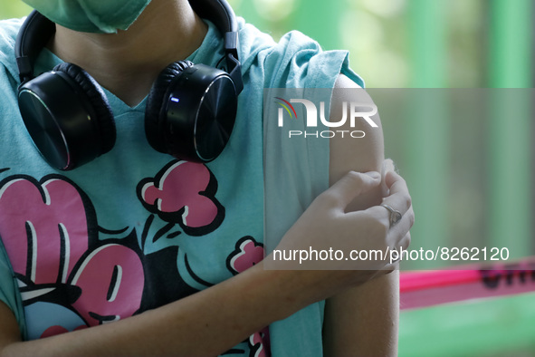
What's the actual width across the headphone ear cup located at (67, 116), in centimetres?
7 centimetres
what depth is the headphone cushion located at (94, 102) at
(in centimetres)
57 centimetres
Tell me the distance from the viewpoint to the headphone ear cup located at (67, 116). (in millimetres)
561 millimetres
